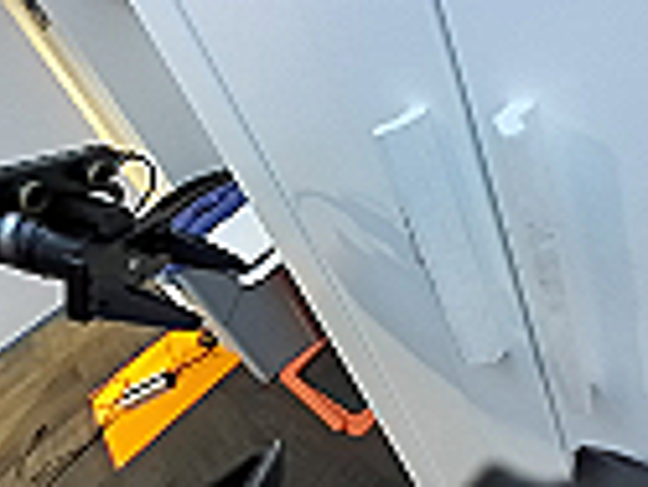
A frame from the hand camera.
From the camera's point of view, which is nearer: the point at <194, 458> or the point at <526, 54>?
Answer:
The point at <526, 54>
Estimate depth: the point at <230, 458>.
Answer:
About 147.3 centimetres
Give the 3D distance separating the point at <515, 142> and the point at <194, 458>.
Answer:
About 163.5 centimetres
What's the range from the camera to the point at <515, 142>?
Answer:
About 19.6 centimetres
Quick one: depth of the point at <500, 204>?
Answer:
About 25.9 centimetres
